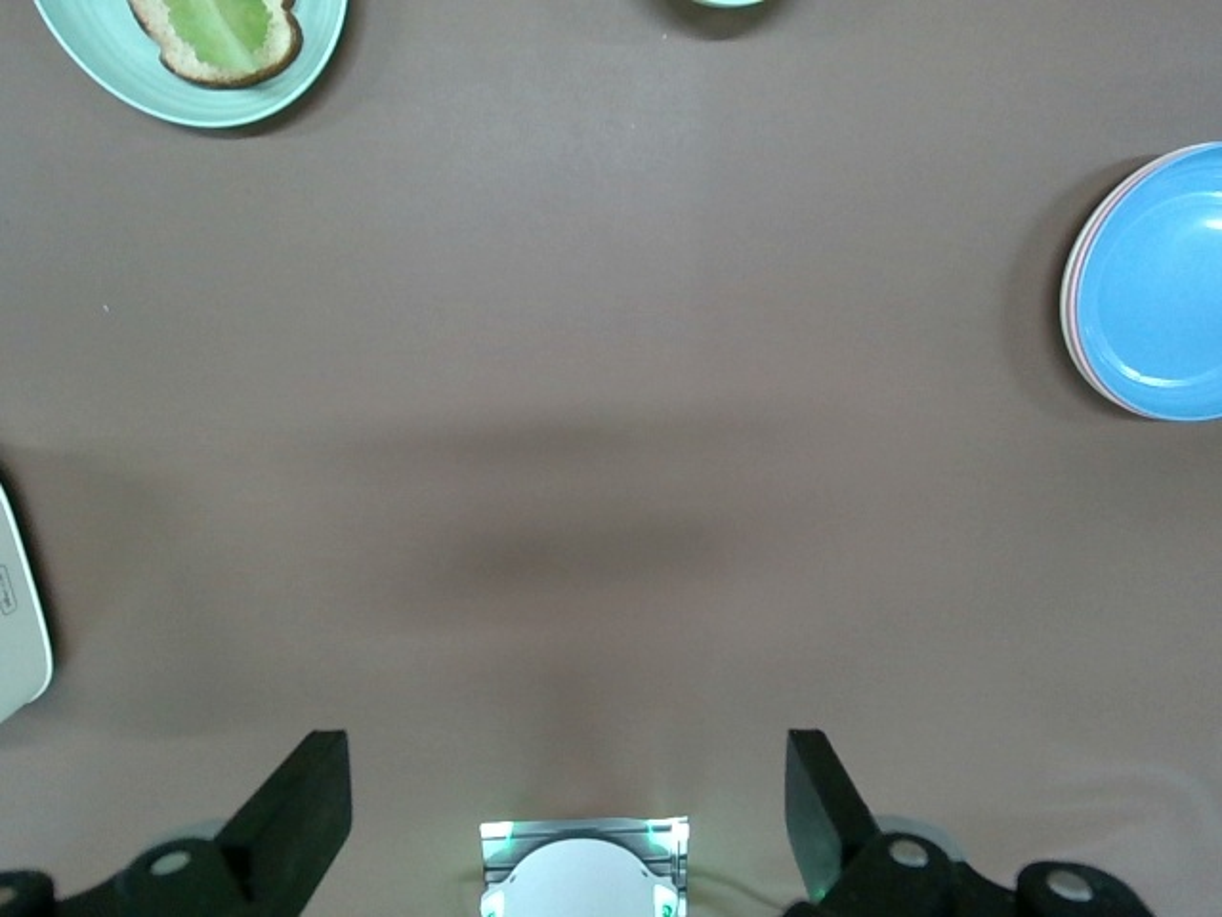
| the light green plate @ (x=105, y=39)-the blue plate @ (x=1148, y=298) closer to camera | the light green plate |
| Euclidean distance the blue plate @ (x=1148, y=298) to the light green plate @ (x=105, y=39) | 0.76 meters |
